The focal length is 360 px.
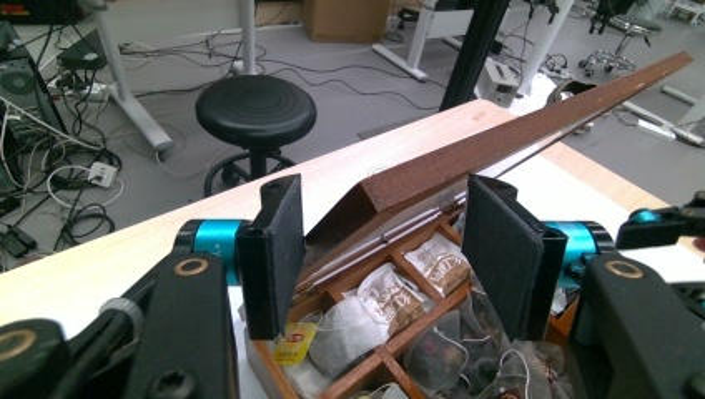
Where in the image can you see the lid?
(516,125)

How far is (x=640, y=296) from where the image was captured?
6.2 centimetres

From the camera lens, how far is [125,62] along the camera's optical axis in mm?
1824

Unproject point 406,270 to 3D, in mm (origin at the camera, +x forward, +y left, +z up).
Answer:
(285, -42, -56)

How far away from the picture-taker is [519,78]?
200.6 cm

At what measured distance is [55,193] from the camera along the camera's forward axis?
119.1 centimetres

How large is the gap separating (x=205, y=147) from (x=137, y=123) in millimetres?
274

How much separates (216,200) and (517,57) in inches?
105.10

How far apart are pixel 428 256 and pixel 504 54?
2.640 m

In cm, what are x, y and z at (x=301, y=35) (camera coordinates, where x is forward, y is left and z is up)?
(234.6, 33.2, 106.8)

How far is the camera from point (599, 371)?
6.6cm

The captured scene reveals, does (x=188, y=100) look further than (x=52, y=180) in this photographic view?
Yes

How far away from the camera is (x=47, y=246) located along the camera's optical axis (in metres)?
1.062

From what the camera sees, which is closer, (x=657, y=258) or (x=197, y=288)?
(x=197, y=288)

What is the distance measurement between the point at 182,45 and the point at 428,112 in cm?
143.4

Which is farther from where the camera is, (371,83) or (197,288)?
(371,83)

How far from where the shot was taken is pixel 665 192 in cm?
165.7

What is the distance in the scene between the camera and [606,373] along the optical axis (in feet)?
0.215
